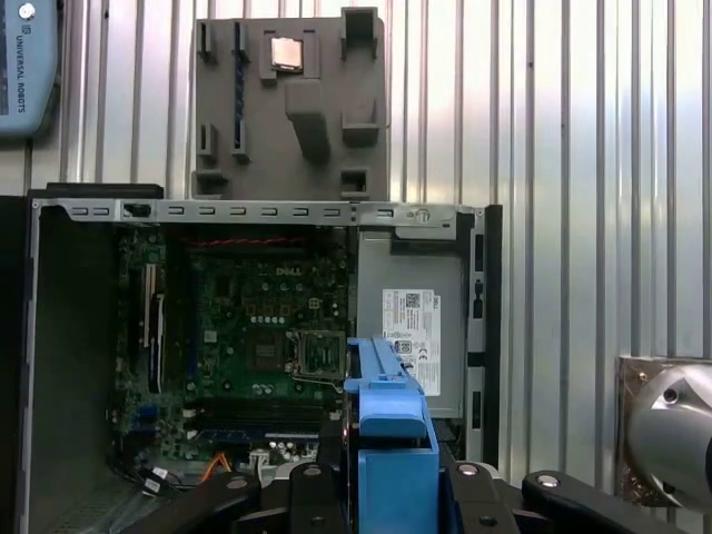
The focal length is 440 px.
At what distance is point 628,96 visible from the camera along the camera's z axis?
0.491m

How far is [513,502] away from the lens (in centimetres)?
10.9

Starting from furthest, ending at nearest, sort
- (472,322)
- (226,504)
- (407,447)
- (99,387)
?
1. (99,387)
2. (472,322)
3. (407,447)
4. (226,504)

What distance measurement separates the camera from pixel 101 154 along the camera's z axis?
19.20 inches

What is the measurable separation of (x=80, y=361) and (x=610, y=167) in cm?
57.2

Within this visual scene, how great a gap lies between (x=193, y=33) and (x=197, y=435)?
0.436 m

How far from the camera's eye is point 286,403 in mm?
456

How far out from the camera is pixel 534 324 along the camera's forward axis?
1.583 ft

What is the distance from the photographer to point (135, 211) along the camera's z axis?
310 mm

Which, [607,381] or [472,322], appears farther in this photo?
[607,381]

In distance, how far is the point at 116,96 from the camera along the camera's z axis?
1.606 feet

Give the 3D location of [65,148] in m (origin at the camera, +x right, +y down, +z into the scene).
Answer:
(-0.322, -0.138, 0.488)

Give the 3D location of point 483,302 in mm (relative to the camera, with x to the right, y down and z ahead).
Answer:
(92, 21, 313)

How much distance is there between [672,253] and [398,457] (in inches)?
20.05

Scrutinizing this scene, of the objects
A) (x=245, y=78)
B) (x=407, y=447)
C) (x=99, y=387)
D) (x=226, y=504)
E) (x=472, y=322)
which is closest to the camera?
(x=226, y=504)

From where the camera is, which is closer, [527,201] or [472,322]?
[472,322]

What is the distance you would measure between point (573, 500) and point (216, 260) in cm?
41.7

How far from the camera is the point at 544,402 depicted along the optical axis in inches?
18.90

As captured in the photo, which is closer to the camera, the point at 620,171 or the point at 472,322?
the point at 472,322

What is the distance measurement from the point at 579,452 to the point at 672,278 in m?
0.218

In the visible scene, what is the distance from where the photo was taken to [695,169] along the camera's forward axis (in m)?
0.488

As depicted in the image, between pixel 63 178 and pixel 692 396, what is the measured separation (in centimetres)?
69.4

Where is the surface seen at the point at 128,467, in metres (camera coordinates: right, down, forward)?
(-0.208, 0.182, 0.405)
